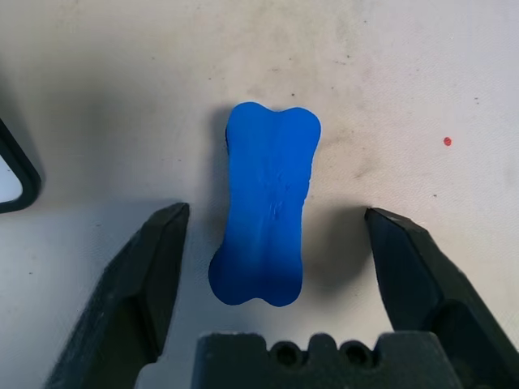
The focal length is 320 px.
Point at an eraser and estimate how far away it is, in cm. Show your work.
Position in the image: (268, 215)
Opposite edges: (253, 298), (275, 111)
Span in the image = √((275 - 253)² + (298 - 111)²) = 188 px
Real span ≈ 6.7 cm
Distance = focal length × real span / span in the image = 320 × 6.7 / 188 = 11.4 cm
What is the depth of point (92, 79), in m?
0.129
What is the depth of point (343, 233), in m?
0.129
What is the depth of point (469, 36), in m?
0.128
